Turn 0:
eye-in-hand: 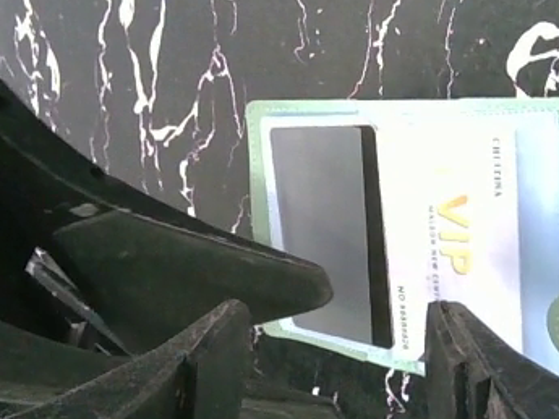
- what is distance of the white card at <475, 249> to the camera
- 205 millimeters
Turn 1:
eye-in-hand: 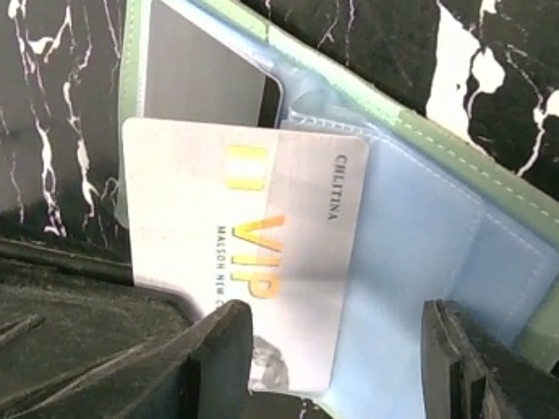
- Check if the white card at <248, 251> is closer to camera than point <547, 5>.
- no
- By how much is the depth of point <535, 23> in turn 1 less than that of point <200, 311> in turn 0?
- 99 millimeters
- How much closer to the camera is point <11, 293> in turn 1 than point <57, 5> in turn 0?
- 223 millimeters
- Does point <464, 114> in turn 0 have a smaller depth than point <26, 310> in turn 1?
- no
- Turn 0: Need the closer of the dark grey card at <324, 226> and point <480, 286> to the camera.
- point <480, 286>
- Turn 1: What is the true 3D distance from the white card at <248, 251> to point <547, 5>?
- 89 millimeters
